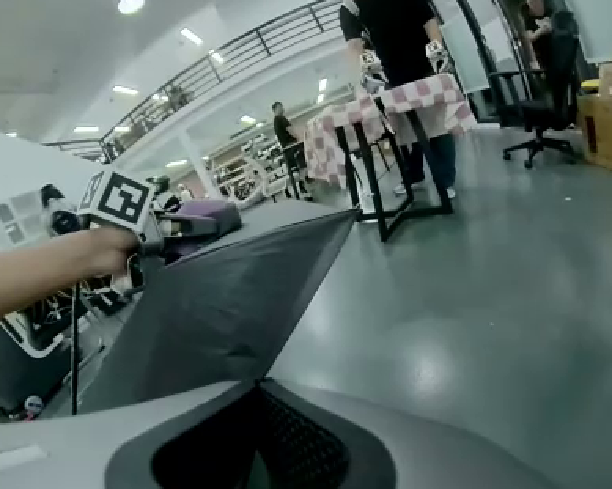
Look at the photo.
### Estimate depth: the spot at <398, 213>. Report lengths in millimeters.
Approximately 1519 mm.

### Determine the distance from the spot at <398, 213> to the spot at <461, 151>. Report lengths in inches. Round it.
About 75 in.

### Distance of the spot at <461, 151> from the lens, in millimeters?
2612 mm from the camera.

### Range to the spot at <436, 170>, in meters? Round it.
1.29 m or so.

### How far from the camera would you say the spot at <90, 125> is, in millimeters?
The depth is 5625 mm.

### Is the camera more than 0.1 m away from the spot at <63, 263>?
yes

